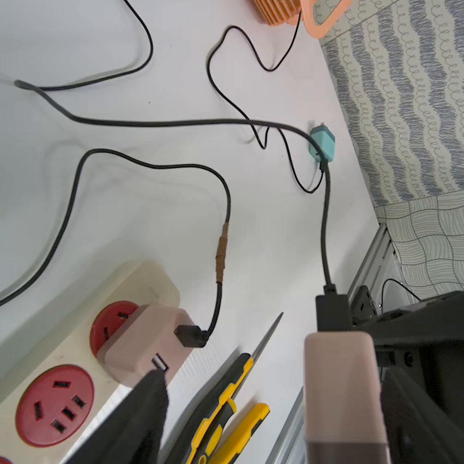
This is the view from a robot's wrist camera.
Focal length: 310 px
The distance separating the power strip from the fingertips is 145 mm.
